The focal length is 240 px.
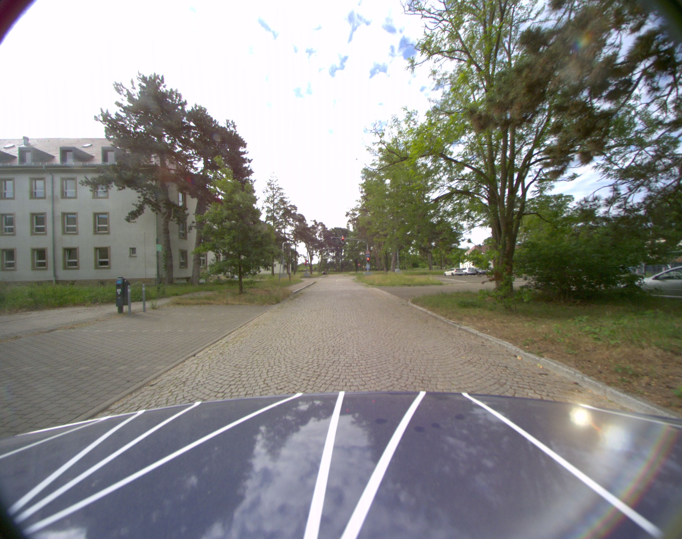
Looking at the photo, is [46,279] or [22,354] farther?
[46,279]

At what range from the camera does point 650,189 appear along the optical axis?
20.1 ft

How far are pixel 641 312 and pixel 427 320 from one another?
20.3ft

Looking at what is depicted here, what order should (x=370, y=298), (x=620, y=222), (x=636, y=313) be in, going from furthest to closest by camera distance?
(x=370, y=298)
(x=620, y=222)
(x=636, y=313)

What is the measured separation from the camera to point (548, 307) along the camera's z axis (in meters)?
8.76

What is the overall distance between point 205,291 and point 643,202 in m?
22.8

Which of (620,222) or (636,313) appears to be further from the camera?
(620,222)

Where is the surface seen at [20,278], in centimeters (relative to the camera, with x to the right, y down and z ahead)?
(-3166, 64, 2355)

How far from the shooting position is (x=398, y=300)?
13.3m

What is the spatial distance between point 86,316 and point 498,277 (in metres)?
14.7

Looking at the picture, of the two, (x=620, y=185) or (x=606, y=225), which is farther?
(x=606, y=225)

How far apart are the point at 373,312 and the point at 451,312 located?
9.01 ft

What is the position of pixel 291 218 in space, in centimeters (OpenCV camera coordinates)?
(-1179, -1247, 5557)

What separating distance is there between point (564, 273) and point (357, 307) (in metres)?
7.61

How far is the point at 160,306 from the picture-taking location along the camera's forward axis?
11760 millimetres

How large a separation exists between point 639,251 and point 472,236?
5.07 m

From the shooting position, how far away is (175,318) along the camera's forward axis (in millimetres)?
9068

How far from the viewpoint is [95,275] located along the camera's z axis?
23.7 metres

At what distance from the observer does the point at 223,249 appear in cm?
1480

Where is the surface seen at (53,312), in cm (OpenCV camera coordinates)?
(-1184, 166, 981)

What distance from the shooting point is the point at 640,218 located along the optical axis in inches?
297

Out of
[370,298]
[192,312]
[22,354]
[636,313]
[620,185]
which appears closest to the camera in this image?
[22,354]

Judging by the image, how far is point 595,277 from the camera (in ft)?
27.3
